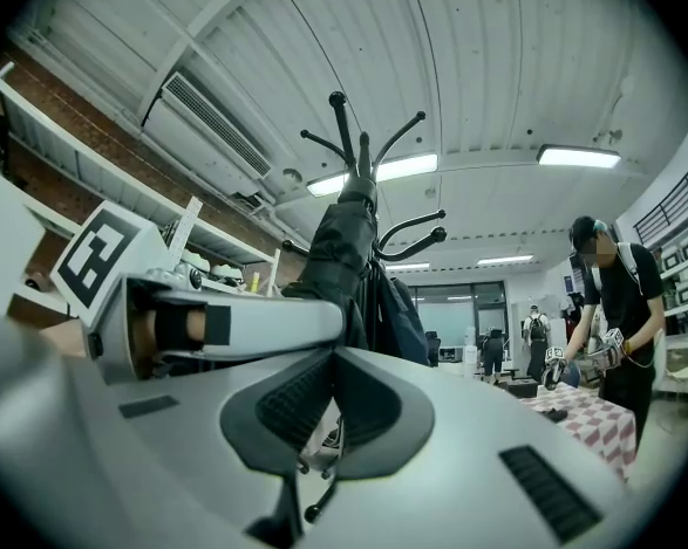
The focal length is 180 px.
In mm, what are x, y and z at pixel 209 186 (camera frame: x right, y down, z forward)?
(-1526, -981, 1559)

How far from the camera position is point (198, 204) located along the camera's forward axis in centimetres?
106.8

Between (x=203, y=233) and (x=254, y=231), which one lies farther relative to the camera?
(x=254, y=231)

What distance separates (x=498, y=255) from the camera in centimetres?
292.3

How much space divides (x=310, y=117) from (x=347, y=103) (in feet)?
1.179

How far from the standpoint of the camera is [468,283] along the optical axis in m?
4.055

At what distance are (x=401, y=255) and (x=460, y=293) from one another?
15.780 feet

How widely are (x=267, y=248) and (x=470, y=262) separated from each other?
4.221 meters

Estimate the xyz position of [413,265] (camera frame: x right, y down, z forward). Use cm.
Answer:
(143.7, -18.6, 354.6)

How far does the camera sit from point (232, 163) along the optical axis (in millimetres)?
1396

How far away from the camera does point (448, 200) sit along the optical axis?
6.752 feet

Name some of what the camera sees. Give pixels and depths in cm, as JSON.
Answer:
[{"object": "umbrella", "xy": [341, 242], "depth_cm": 11.8}]

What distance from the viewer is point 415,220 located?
360 millimetres

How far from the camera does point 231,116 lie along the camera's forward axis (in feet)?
3.637

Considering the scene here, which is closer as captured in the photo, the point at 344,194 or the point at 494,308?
the point at 344,194

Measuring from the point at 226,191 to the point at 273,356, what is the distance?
235.7cm

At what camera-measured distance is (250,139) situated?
1397 mm

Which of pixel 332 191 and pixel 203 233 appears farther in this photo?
pixel 332 191
